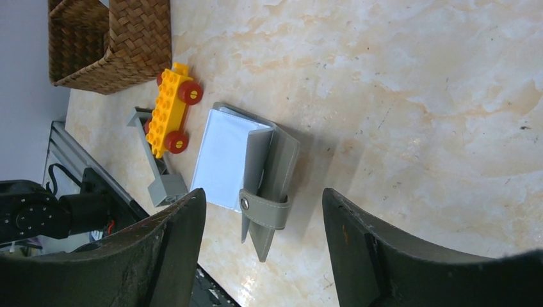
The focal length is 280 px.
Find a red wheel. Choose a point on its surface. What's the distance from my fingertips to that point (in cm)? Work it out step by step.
Where the fingertips would meet: at (264, 193), depth ≈ 14.9 cm
Red wheel: at (189, 91), depth ≈ 31.8 cm
Forward = object depth − fingertip depth = 31.8 − 14.9 = 16.9 cm
Right of the fingertips ≈ -9.1 cm
Down from the fingertips ≈ -9.4 cm
Total distance = √(forward² + right² + down²) = √(16.9² + (-9.1)² + (-9.4)²) = 21.4 cm
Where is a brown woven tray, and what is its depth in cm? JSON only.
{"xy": [98, 31], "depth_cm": 46.7}
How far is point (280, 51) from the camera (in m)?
0.27
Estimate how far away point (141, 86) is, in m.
0.41
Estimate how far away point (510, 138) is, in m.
0.17
